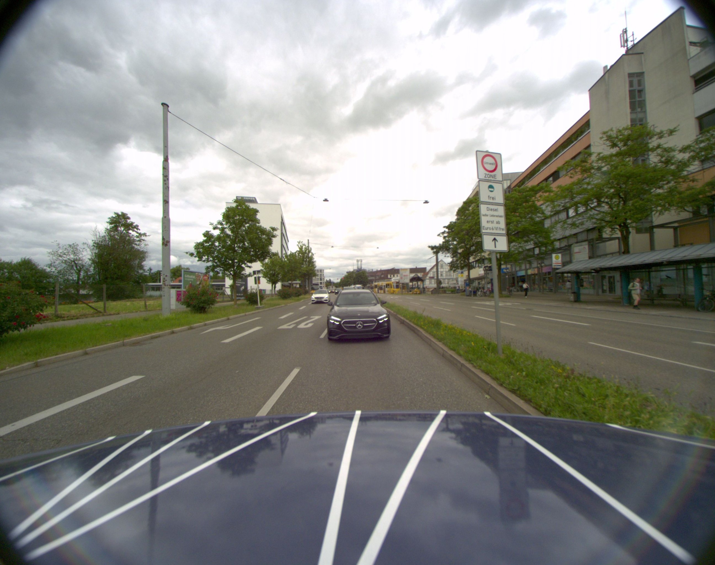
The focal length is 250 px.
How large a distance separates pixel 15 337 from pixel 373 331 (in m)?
10.8

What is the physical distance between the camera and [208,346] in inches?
313

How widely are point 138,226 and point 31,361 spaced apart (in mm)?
49900

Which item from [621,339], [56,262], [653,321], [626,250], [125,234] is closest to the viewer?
[621,339]

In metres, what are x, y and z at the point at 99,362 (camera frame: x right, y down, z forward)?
(-6.64, 1.96, 6.43)

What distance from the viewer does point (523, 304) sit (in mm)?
22041

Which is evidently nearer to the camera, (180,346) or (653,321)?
(180,346)

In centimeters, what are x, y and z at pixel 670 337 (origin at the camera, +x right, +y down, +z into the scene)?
(1083, 182, 874)

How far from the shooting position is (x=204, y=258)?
18.9 metres

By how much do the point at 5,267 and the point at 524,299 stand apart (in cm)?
5739

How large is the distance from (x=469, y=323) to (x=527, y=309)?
10658 millimetres

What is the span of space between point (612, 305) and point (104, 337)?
1107 inches

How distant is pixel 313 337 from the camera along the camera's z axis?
29.0 feet

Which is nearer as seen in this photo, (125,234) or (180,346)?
(180,346)

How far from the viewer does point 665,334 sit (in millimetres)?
9236

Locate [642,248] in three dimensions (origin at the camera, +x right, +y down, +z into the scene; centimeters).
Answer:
(2785, -366, 2470)

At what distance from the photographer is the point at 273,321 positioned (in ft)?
43.5

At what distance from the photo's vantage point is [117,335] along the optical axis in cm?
831

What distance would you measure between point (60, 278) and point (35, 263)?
4.56 metres

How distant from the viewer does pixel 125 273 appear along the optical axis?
3837cm

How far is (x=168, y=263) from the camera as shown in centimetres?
1293

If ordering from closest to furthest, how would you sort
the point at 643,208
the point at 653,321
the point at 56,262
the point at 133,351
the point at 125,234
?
the point at 133,351 → the point at 653,321 → the point at 643,208 → the point at 56,262 → the point at 125,234

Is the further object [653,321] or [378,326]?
[653,321]
